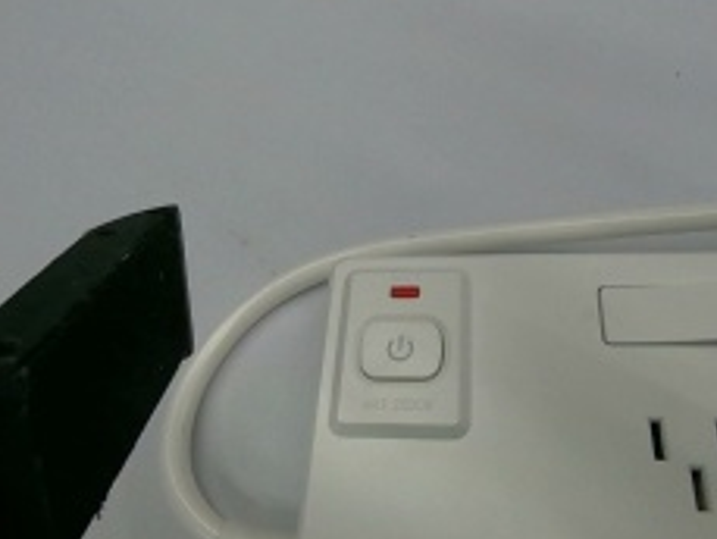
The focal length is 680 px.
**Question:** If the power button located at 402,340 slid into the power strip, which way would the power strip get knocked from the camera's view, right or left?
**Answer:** right

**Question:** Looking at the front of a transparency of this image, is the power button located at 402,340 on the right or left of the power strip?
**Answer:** left

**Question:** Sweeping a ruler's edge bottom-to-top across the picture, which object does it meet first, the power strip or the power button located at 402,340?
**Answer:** the power strip

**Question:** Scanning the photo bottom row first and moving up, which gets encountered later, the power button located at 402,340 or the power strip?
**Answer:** the power button

